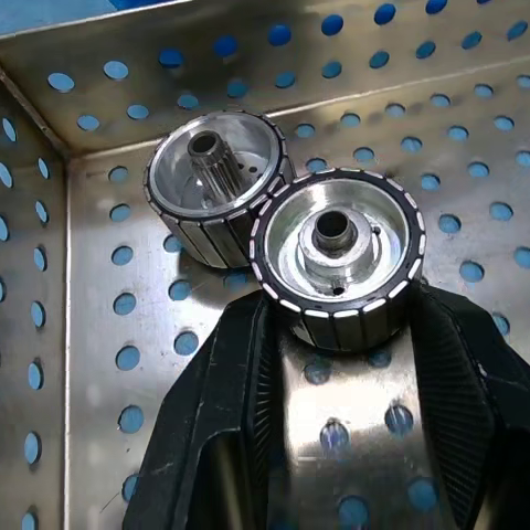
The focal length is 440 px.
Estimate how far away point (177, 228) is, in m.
0.101
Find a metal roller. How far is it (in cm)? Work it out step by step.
Pixel: (338, 242)
Edge pixels: (320, 347), (350, 169)
Size in the image = sqrt((350 - 320)^2 + (347 - 169)^2) = 181 px
Physical size: about 4.0 cm
Distance from the camera = focal length * physical size / size in the image = 440 * 4.0 / 181 = 9.7 cm
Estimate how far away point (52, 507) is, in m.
0.090
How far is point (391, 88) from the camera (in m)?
0.138
